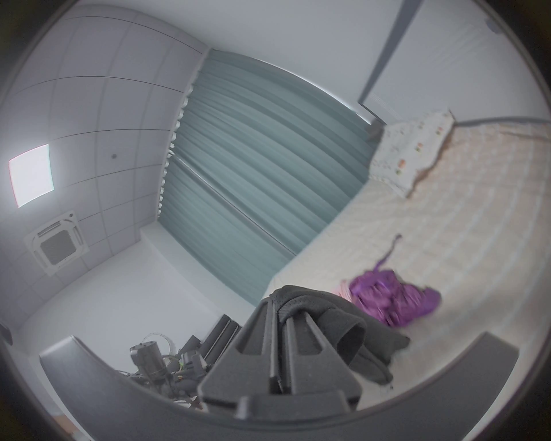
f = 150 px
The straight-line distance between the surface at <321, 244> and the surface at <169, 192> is 2.70 m.
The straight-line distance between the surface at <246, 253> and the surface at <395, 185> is 2.08 m.
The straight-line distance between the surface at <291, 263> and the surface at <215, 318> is 2.10 m.
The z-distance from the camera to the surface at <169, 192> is 2.35 m.
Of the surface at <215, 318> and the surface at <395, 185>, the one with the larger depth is the surface at <215, 318>.
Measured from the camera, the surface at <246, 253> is 2.26 m away.
